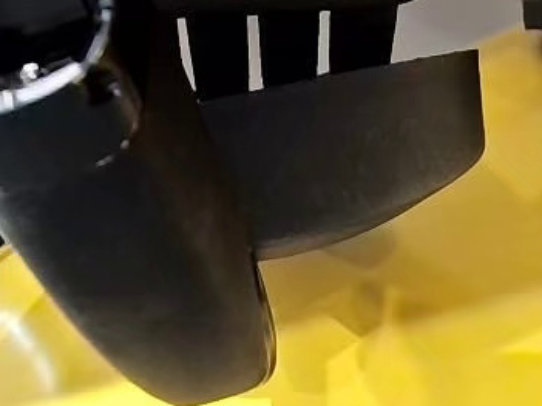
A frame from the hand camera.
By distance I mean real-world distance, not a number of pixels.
The direct distance between the point at (181, 81) and the point at (391, 294) works out to 4.1 inches.
The scene depth at the point at (522, 328) is 4.8 inches.
Seen from the camera, the point at (181, 81) lies at a depth of 2.5 inches.
From the viewpoint of this photo, the point at (391, 294) is 5.7 inches away.
The point at (102, 215) and the point at (170, 221) sit about 0.4 inches from each other.
Between the point at (170, 221) and the point at (485, 332), the one that comes first in depth is the point at (170, 221).
